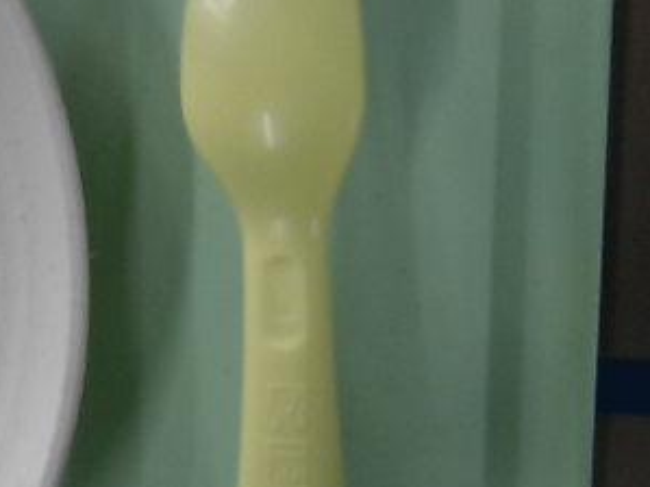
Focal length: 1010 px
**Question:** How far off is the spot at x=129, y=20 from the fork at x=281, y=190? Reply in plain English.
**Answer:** The vector from the fork at x=281, y=190 to the spot at x=129, y=20 has a length of 4.2 centimeters.

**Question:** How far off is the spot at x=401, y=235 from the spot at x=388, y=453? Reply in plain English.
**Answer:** The vector from the spot at x=388, y=453 to the spot at x=401, y=235 has a length of 3.9 centimeters.

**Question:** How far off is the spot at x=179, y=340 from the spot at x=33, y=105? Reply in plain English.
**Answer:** The vector from the spot at x=33, y=105 to the spot at x=179, y=340 has a length of 4.9 centimeters.

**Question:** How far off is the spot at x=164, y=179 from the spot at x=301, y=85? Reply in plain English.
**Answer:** The vector from the spot at x=301, y=85 to the spot at x=164, y=179 has a length of 3.0 centimeters.

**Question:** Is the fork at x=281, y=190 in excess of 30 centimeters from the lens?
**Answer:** No

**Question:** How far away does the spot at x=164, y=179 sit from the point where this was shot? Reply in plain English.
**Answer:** The spot at x=164, y=179 lies at roughly 17.9 centimeters from the camera.

